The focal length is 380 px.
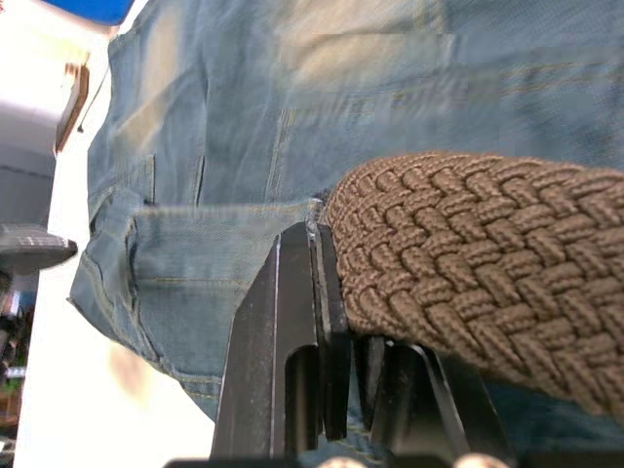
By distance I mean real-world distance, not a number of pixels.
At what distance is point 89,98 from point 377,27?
0.627 m

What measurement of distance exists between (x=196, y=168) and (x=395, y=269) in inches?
9.54

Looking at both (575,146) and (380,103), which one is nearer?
(575,146)

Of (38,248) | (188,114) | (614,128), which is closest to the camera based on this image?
(614,128)

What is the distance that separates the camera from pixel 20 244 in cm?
19.3

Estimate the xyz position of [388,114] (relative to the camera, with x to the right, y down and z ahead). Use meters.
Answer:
(0.035, -0.052, 0.171)

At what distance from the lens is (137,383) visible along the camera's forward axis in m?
0.317

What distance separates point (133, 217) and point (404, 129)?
21.7 centimetres

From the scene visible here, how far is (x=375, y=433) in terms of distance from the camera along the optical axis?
0.068 metres

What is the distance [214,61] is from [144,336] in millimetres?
202

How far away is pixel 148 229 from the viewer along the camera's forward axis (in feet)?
0.880

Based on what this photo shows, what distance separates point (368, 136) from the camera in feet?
0.583

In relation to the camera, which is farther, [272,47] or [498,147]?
[272,47]

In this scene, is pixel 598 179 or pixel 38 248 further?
pixel 38 248

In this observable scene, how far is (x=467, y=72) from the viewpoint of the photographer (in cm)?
14.3

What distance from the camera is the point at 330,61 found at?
0.664ft

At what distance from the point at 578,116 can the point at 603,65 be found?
0.61 inches

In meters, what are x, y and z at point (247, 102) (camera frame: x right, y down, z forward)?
(-0.041, -0.083, 0.245)

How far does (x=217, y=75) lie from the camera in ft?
0.907

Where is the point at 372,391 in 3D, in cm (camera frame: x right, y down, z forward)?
(1.1, 2.7, 6.5)

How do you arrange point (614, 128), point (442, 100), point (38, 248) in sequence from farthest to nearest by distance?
point (38, 248), point (442, 100), point (614, 128)

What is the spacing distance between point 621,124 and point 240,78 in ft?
0.700

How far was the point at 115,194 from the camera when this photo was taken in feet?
1.275
